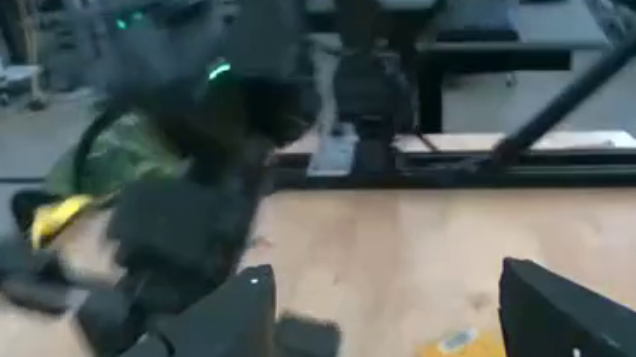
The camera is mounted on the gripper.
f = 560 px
[request] When you look at this photo, can you tell me which of the two, pixel (x=528, y=43) or pixel (x=561, y=232), is positioned farther away from the camera that took it?
[reply] pixel (x=528, y=43)
[request] Please report the distance between the lens and pixel (x=7, y=38). [centimeters] Just the number.
[reply] 408.2
[request] Pixel (x=131, y=100) — depth? [centimeters] Just the number.
[reply] 26.7
[request] camera to pixel (x=95, y=266) longer than camera to pixel (x=93, y=280)? Yes or no?
[reply] yes
